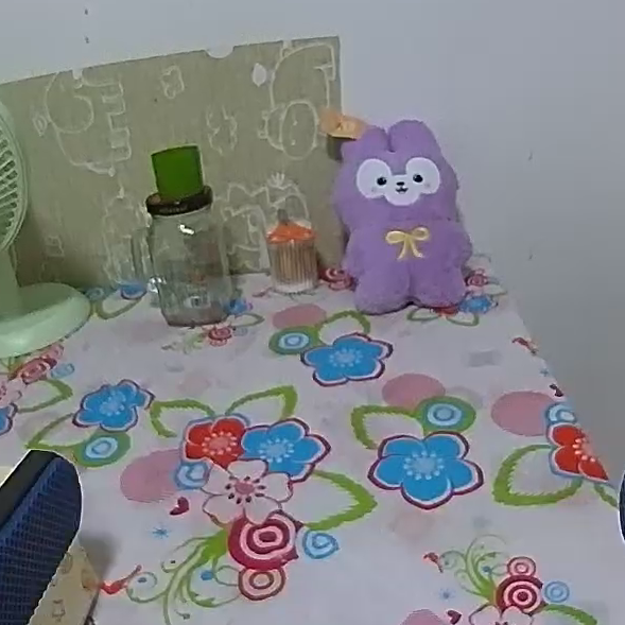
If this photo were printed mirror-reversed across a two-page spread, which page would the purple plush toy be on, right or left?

left

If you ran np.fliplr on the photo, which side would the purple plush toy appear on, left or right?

left

